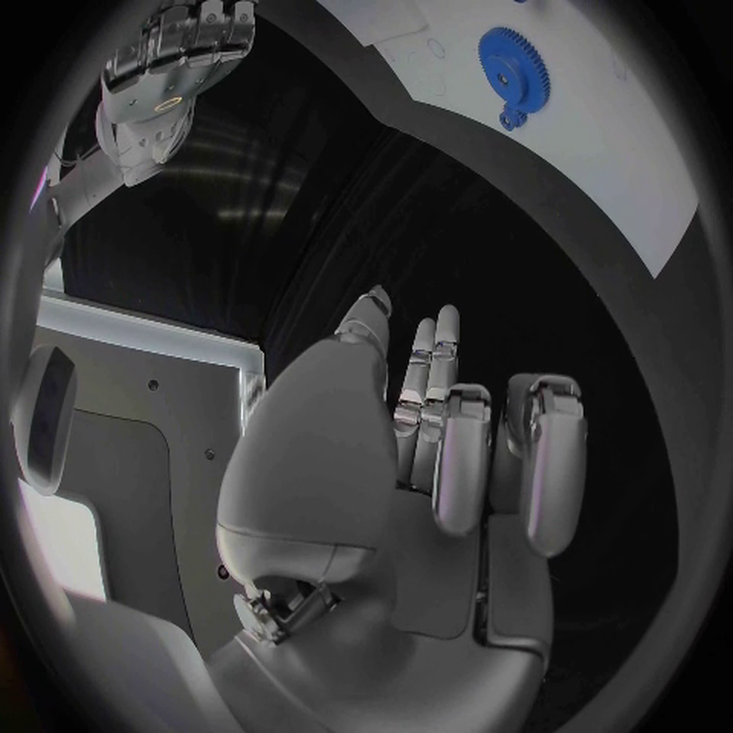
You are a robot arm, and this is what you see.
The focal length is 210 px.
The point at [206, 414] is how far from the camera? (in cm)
About 127.0 cm.
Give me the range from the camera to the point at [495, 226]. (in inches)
About 14.4 in.
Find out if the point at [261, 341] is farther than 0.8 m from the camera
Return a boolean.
True
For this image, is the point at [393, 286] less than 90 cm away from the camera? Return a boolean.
True
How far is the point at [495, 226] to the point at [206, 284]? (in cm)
About 170.3 cm.
